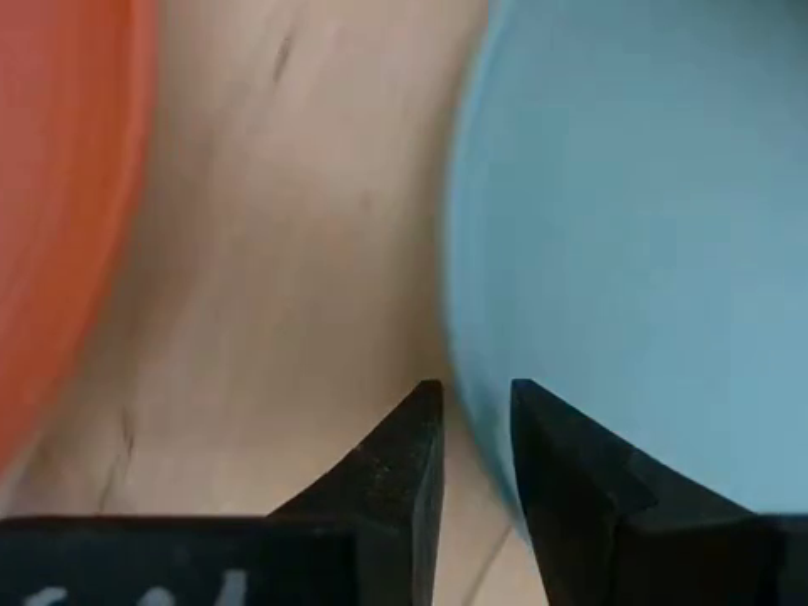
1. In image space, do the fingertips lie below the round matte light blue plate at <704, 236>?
yes
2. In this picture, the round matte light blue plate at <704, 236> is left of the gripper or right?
right
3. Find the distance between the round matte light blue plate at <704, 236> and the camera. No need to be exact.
roughly 115mm
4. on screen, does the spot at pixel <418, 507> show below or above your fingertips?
below
